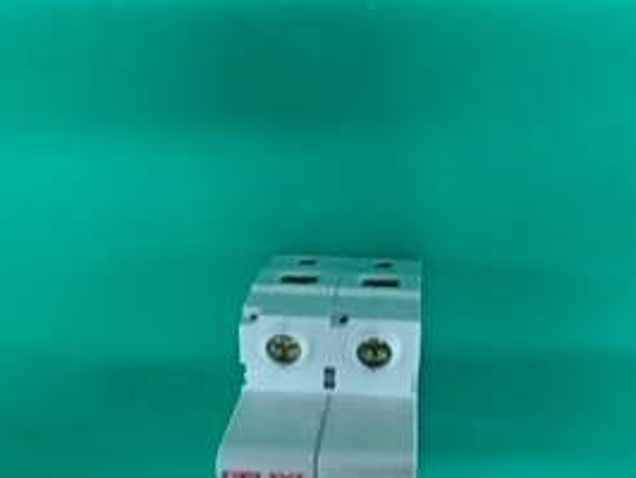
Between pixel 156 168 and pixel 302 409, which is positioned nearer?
pixel 302 409

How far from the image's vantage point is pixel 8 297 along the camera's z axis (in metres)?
0.235

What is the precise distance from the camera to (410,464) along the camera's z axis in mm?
166

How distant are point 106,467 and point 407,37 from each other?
0.135 meters

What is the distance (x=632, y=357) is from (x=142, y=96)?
0.434ft

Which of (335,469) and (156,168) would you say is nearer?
(335,469)

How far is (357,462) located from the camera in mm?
167

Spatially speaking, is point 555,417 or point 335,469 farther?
point 555,417

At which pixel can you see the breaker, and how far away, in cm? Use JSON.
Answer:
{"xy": [321, 469], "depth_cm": 16.7}

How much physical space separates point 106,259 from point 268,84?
0.194 ft

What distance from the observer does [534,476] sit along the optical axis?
0.769 feet

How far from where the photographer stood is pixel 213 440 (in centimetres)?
24.2

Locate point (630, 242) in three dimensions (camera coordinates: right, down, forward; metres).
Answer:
(0.073, 0.001, 0.212)

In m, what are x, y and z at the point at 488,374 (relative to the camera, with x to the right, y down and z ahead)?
(0.042, 0.033, 0.227)

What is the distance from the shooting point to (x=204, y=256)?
0.226m

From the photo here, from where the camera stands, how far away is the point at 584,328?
8.67 inches

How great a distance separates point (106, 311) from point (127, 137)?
45 mm

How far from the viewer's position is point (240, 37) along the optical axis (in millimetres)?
208
